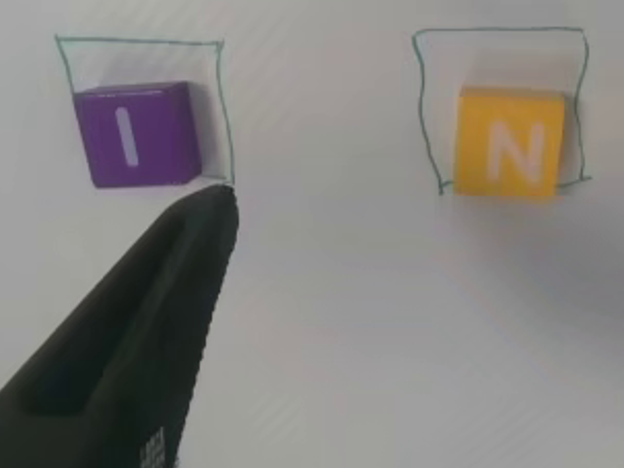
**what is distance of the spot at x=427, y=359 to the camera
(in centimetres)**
23.0

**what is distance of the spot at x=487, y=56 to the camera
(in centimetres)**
19.1

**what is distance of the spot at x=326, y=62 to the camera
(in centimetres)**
20.3

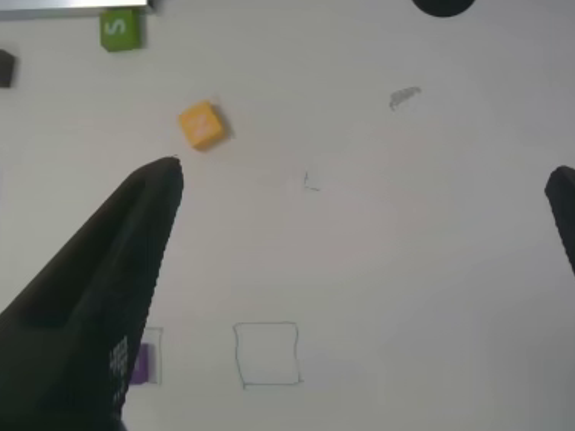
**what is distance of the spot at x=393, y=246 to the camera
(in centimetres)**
38.8

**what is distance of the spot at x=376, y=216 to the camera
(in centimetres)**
39.2

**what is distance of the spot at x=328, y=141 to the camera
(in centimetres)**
40.4

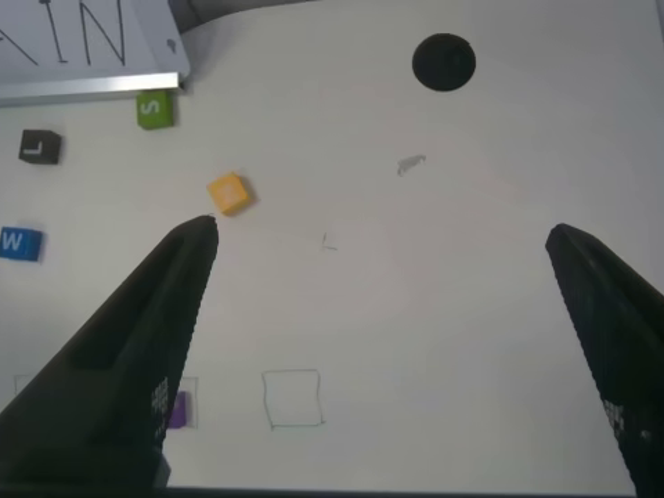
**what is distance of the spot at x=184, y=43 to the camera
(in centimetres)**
45.1

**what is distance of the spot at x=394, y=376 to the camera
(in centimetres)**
38.3

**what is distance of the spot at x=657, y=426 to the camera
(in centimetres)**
7.9

